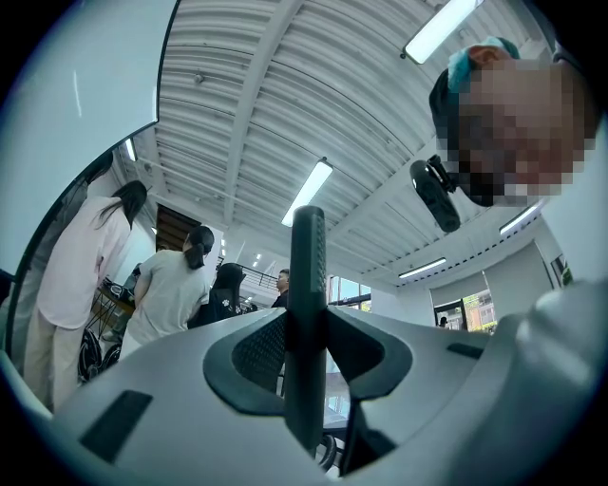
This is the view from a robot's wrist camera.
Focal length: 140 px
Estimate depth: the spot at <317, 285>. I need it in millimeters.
about 103 mm
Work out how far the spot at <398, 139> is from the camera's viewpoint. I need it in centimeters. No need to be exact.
about 115 cm
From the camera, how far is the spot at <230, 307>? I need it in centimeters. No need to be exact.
about 84 cm
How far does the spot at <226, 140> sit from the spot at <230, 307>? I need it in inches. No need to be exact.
about 75 in
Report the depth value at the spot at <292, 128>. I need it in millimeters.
about 1295 mm
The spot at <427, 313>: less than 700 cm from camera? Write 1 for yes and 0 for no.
1
